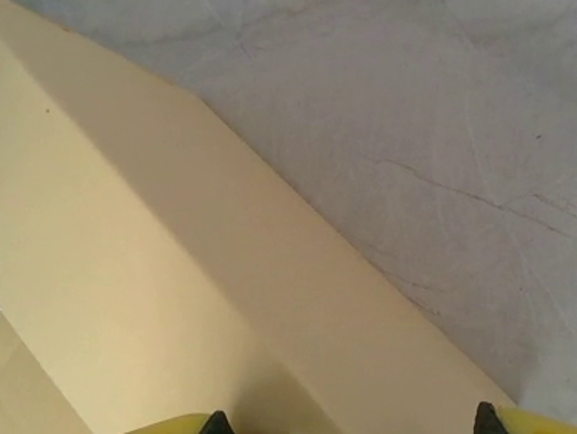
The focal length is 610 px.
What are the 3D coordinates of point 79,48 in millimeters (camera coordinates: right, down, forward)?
(-55, -45, 166)

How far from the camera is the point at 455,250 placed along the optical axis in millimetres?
178

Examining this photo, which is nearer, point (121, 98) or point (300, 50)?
point (121, 98)

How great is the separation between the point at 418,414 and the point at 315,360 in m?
0.027

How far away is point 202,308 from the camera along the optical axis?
105mm

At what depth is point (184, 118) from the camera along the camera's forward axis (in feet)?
0.609

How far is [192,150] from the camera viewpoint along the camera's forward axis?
16.4 cm

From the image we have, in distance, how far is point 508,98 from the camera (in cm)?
17.5

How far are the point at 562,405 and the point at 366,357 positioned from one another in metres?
0.074

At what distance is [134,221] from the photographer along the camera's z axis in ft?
0.367

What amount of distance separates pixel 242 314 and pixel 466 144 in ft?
0.345

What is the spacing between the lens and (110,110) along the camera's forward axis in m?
0.143

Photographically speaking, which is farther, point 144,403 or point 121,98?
point 121,98

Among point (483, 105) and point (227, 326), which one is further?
point (483, 105)

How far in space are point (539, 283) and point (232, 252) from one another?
0.308ft

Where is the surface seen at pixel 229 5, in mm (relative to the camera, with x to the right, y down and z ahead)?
(-21, -78, 225)

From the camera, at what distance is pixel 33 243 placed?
0.121 meters

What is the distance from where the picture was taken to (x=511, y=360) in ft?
0.551

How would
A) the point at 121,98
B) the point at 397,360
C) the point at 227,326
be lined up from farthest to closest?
the point at 121,98
the point at 397,360
the point at 227,326

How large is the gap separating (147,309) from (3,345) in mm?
166

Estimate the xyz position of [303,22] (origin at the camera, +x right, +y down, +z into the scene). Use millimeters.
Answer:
(5, -67, 210)

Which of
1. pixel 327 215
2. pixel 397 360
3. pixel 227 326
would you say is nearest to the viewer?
pixel 227 326
